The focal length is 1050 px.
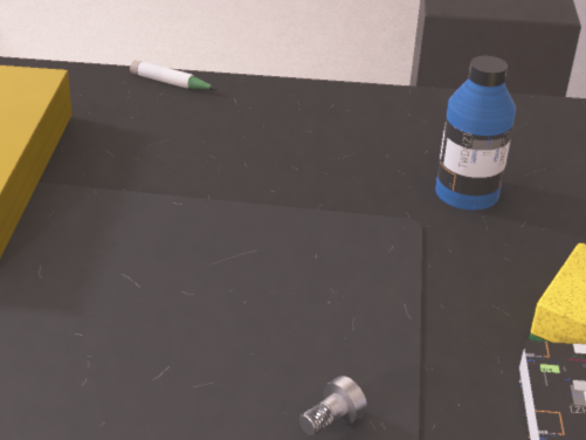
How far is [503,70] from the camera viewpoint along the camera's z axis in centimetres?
86.7

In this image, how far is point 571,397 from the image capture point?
71.1cm

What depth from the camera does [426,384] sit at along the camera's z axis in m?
0.752

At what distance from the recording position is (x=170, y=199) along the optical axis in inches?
36.13

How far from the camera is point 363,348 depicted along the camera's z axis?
776 millimetres

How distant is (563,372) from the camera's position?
73.0cm

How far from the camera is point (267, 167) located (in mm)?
969

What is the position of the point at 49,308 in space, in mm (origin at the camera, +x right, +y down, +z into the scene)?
(-187, 68, 794)

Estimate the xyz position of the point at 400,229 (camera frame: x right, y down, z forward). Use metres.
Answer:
(0.091, 0.008, 0.896)

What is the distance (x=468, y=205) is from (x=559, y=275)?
14.5 centimetres

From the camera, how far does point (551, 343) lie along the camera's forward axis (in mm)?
753
